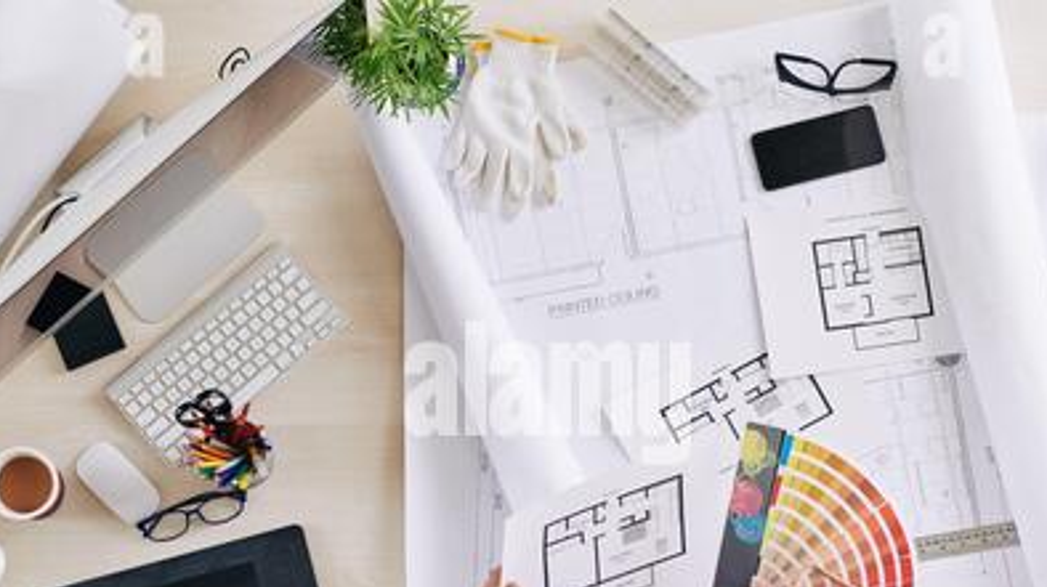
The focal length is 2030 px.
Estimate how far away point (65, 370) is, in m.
2.404
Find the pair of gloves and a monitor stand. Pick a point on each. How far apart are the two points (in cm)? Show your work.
Pair of gloves: at (514, 126), depth: about 235.8 cm
Monitor stand: at (168, 229), depth: about 235.9 cm
Offset in the image plane: about 42.0 cm
Depth offset = 235.9 - 235.8 = 0.1 cm
Distance = sqrt(offset in the image plane^2 + depth offset^2) = sqrt(42.0^2 + 0.1^2) = 42.0 cm
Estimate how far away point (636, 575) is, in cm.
227.8
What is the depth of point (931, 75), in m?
2.313
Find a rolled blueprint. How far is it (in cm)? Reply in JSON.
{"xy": [506, 452], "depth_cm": 231.9}
